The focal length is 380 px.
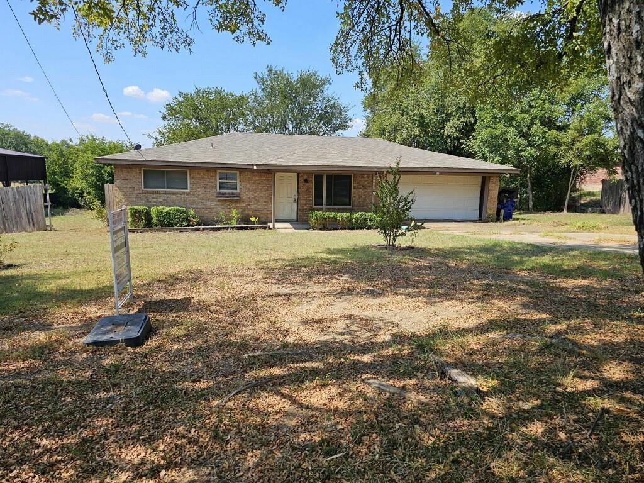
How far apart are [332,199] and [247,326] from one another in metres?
13.1

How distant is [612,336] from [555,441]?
2.10m

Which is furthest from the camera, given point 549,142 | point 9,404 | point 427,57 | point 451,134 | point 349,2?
point 451,134

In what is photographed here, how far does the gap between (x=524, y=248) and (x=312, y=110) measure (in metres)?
36.1

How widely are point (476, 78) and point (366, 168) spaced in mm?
7087

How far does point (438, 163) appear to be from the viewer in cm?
1738

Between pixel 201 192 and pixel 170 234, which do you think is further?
pixel 201 192

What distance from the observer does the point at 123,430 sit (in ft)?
7.90

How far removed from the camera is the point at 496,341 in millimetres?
3697

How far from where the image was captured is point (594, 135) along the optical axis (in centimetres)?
1869

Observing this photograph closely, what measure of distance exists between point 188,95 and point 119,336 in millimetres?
39915

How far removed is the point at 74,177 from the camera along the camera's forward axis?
834 inches

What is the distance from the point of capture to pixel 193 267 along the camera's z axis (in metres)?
7.43

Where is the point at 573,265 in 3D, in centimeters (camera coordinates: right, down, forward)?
(490, 46, 735)

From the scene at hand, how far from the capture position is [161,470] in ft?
6.77

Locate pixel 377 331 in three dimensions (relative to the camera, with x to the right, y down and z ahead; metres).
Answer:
(0.61, 0.99, 4.16)

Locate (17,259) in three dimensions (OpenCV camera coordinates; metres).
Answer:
(-6.72, 0.40, 8.33)

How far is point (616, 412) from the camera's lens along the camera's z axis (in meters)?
2.43

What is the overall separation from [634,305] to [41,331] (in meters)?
7.01

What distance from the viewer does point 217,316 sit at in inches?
184

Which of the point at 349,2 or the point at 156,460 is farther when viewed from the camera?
the point at 349,2

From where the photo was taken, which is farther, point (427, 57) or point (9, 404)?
point (427, 57)

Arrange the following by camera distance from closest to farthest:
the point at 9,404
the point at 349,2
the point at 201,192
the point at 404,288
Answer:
the point at 9,404
the point at 404,288
the point at 349,2
the point at 201,192
